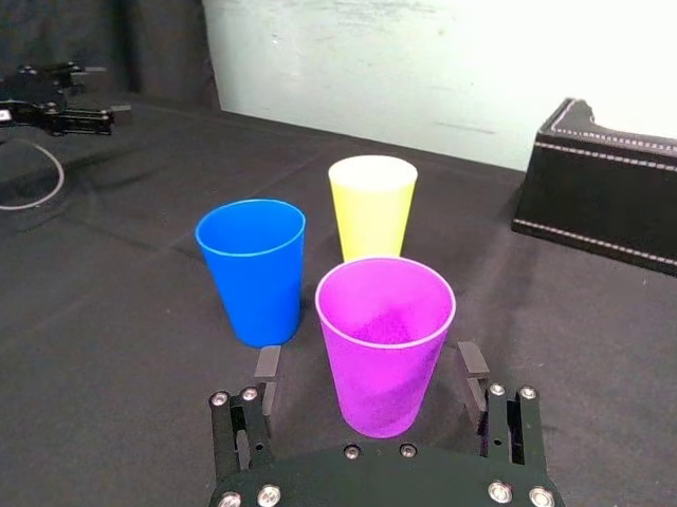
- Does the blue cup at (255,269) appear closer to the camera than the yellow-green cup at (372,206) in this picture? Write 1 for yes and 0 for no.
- 1
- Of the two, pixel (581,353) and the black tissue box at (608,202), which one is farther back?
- the black tissue box at (608,202)
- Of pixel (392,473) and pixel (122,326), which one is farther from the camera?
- pixel (122,326)
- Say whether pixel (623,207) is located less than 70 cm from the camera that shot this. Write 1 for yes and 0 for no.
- 1
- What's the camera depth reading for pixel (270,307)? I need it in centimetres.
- roughly 24.6 cm
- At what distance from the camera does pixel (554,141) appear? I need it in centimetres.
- roughly 32.9 cm
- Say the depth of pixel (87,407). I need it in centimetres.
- roughly 23.6 cm
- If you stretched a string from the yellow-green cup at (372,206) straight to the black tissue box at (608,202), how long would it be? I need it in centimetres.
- roughly 19.7 cm
